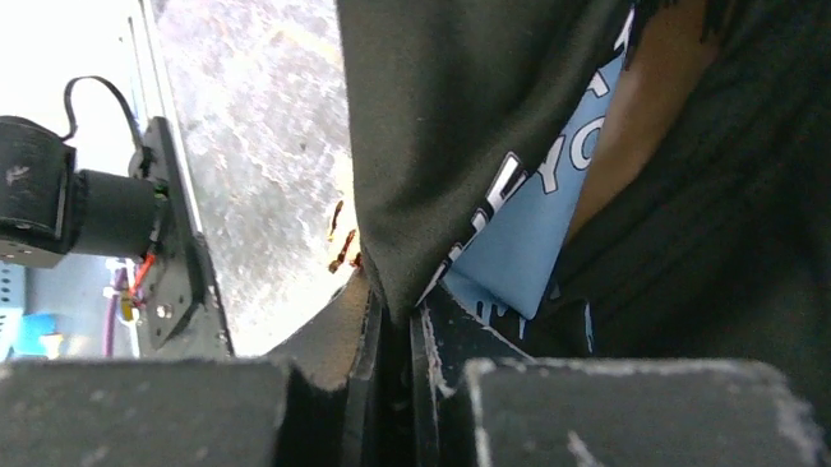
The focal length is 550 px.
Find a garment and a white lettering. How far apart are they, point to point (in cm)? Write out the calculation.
Garment: pixel (761, 254), depth ≈ 14.0 cm
White lettering: pixel (580, 156), depth ≈ 12.4 cm
Difference across the image ≈ 5.7 cm
Depth difference = 14.0 − 12.4 = 1.6 cm
Straight-line distance = √(difference across the image² + depth difference²) = √(5.7² + 1.6²) = 5.9 cm
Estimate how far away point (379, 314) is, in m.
0.097
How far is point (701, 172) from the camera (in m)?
0.148
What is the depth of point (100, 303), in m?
0.519
